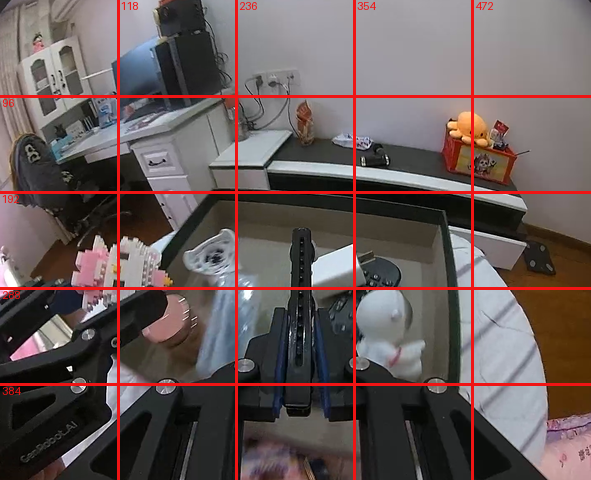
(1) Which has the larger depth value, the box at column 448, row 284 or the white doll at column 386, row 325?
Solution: The box
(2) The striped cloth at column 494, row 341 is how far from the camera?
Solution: Approx. 17.8 centimetres
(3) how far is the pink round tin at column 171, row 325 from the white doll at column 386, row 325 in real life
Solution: Approx. 16.4 centimetres
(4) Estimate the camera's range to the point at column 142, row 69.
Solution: Approx. 105.7 centimetres
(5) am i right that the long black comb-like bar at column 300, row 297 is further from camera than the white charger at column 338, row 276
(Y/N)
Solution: N
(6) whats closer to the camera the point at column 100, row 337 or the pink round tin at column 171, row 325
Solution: The point at column 100, row 337
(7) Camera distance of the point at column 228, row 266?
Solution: Approx. 24.2 centimetres
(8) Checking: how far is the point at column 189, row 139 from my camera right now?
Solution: Approx. 100.1 centimetres
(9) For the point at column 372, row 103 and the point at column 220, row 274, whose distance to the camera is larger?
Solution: The point at column 372, row 103
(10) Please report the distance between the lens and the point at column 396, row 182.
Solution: Approx. 93.2 centimetres
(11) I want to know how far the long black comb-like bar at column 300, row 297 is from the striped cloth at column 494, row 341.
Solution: Approx. 21.2 centimetres
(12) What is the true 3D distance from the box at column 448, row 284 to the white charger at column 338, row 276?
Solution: Approx. 9.8 centimetres
